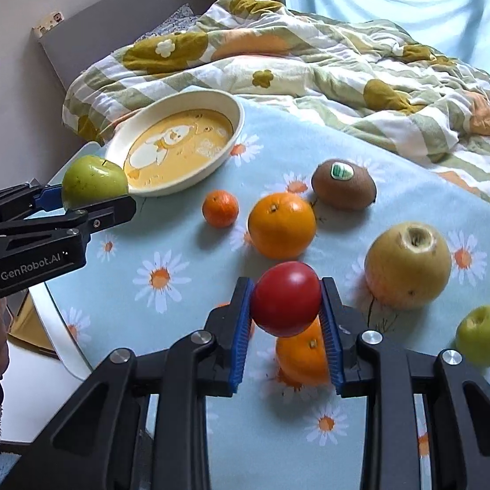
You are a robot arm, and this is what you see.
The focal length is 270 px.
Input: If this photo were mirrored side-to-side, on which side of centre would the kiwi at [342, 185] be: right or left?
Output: Left
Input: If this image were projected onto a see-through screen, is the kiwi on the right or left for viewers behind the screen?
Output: Left
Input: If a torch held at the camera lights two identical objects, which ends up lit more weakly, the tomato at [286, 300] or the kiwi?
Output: The kiwi
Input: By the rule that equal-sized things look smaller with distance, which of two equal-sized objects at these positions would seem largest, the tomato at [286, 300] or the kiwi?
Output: The tomato
